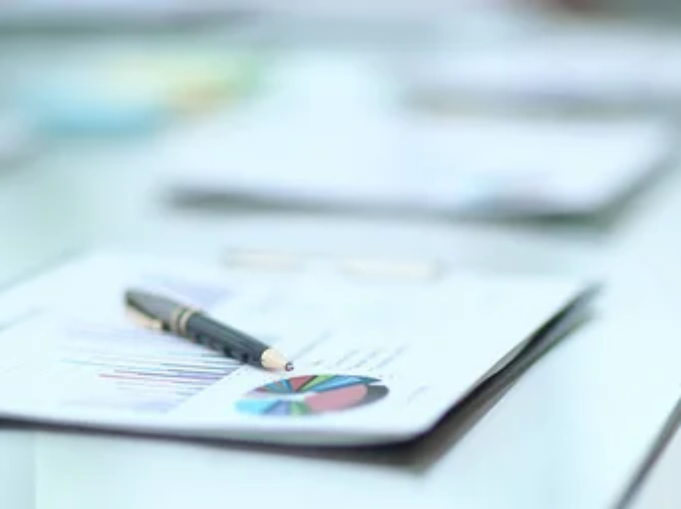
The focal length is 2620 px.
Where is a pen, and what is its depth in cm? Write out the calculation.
Position in the image: (202, 330)
Opposite edges: (126, 298), (290, 366)
Size in pixels = √((290 - 126)² + (366 - 298)²) = 178 px
True size ≈ 8.2 cm
Distance from the camera = focal length × true size / size in pixels = 2620 × 8.2 / 178 = 120.7 cm
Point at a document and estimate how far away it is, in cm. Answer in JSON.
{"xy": [198, 386], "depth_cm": 114.6}
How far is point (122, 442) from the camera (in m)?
1.093
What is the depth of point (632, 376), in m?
1.202
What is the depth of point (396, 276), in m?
1.369
